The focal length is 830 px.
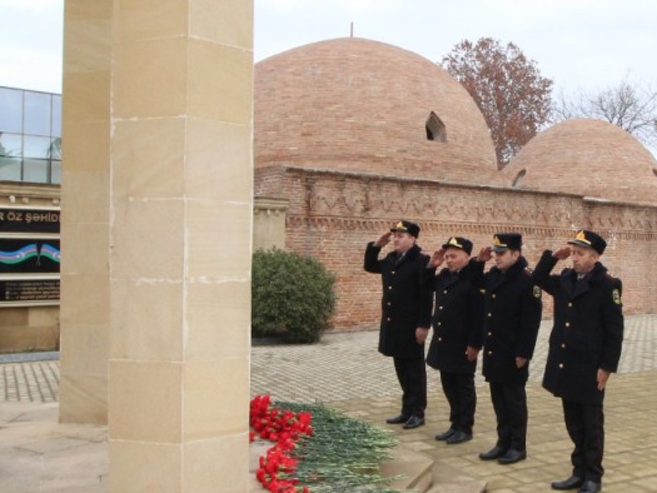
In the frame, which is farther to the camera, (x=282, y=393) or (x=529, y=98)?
(x=529, y=98)

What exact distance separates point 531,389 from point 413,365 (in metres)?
2.89

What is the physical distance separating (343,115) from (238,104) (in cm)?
1850

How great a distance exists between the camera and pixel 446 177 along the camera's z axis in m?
21.8

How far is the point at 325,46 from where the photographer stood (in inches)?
970

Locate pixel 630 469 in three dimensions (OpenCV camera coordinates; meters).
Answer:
(2.10, 1.57, 5.51)

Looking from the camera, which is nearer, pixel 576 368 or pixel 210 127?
pixel 210 127

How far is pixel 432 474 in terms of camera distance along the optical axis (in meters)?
5.25

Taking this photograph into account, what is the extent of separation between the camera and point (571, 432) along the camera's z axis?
5.14 m

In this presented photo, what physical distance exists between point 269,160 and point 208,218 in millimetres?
18233

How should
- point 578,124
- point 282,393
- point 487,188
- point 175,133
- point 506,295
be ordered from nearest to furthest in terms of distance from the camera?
point 175,133
point 506,295
point 282,393
point 487,188
point 578,124

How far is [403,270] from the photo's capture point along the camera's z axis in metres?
7.02

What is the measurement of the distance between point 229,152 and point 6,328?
38.8ft

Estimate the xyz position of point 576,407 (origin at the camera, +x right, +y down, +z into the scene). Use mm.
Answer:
(1576, 1028, 5087)

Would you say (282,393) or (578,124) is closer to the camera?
(282,393)

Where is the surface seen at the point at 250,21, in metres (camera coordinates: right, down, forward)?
(-0.35, -1.08, 4.12)

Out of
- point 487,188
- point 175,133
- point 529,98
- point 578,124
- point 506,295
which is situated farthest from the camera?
point 529,98

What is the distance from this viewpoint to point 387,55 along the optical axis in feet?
79.9

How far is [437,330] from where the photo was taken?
6.71m

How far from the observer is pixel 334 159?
21.5 metres

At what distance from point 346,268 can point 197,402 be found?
46.7 feet

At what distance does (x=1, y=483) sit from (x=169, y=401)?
4.81ft

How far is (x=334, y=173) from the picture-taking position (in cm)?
1806
